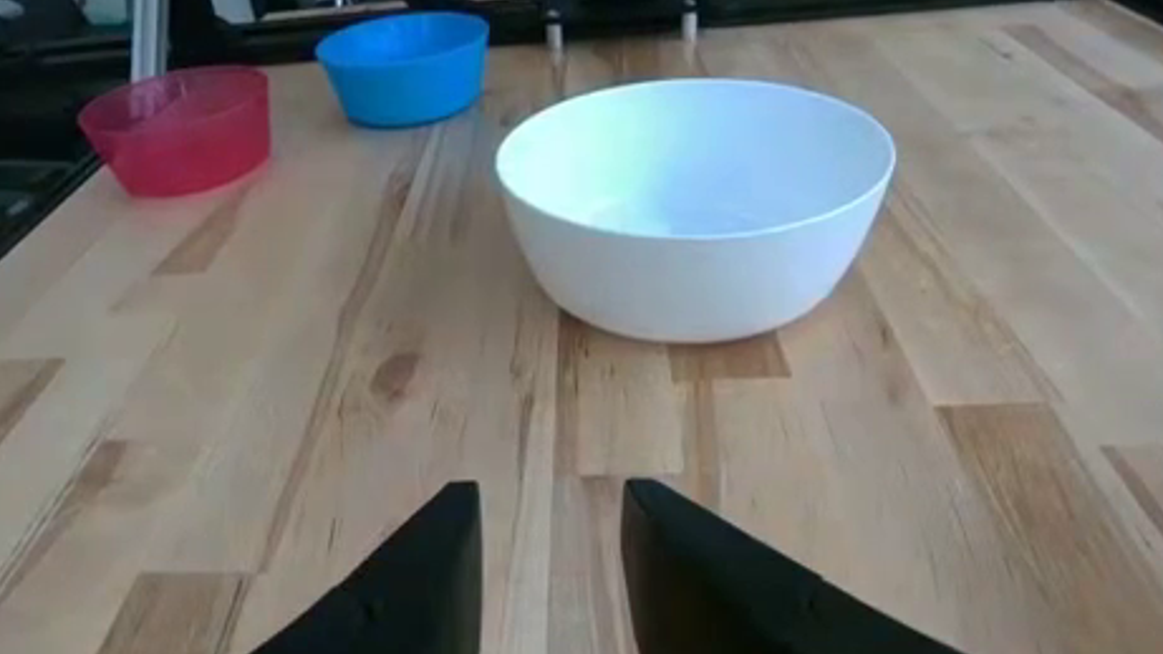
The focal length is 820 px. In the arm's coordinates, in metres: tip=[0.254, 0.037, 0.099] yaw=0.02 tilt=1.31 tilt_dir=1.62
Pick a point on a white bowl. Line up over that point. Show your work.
White bowl: at (700, 200)
Spot straight below the gripper: below the picture
Error right in the picture ≈ 0.086 m
Error up in the picture ≈ 0.293 m
Picture right, in the arm's axes = (cos(yaw), sin(yaw)) = (cos(0.02), sin(0.02)) = (1.000, 0.020)
Picture up, in the arm's axes = (-sin(yaw), cos(yaw)) = (-0.020, 1.000)
Move = error right × picture right + error up × picture up = 0.086 × (1.000, 0.020) + 0.293 × (-0.020, 1.000) = (0.080, 0.295) m
New position = tip + move = (0.254, 0.037) + (0.080, 0.295) = (0.334, 0.332) m
Distance to move = √(0.080² + 0.295²) = 0.306 m
Lined up before the move (within 0.02 m)? 0.306 ≥ 0.02, so no
